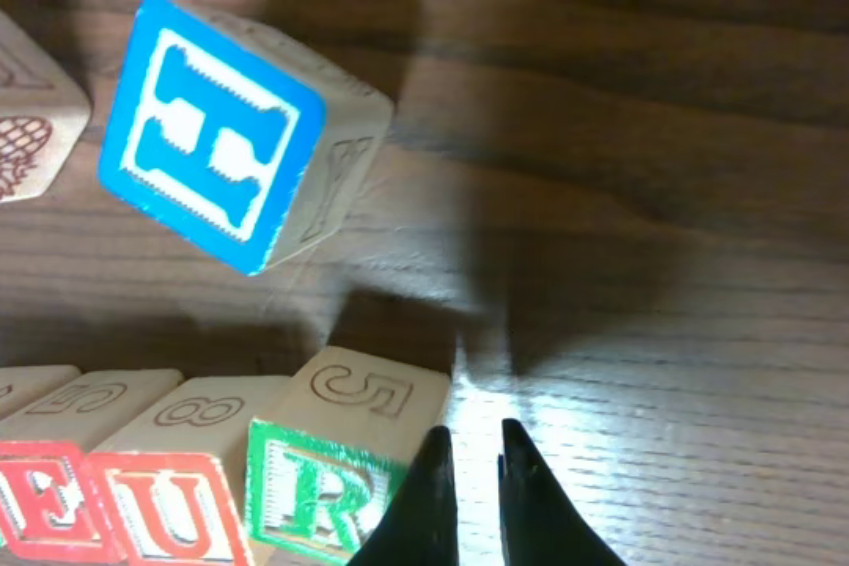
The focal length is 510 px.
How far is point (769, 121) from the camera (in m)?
0.086
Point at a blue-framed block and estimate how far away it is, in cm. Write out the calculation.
Position in the image: (217, 118)
Opposite edges: (119, 87), (300, 189)
Size in the image = sqrt((300 - 119)**2 + (189 - 87)**2) = 208 px
True size ~ 3.0 cm
Depth = focal length * true size / size in the image = 510 * 3.0 / 208 = 7.4 cm
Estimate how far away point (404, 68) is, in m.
0.094
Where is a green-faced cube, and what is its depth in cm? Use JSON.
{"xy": [335, 437], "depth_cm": 8.8}
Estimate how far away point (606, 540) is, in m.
0.118
